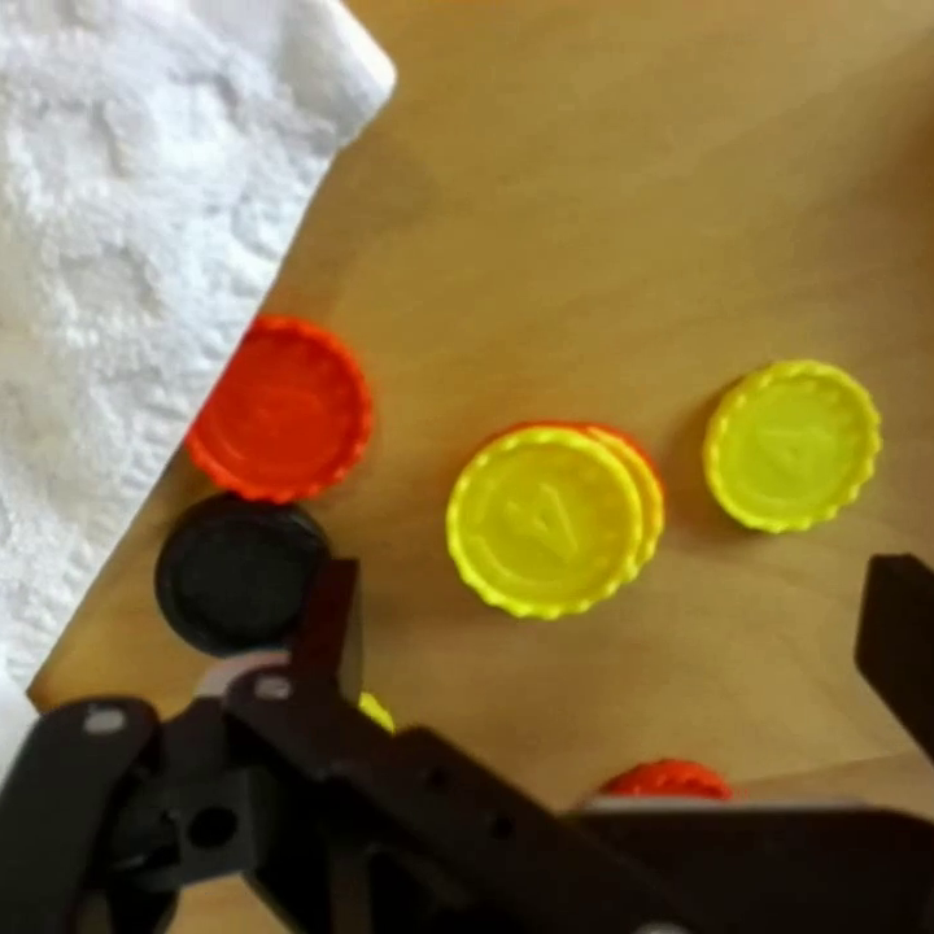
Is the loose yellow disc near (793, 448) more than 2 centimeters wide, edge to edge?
Yep.
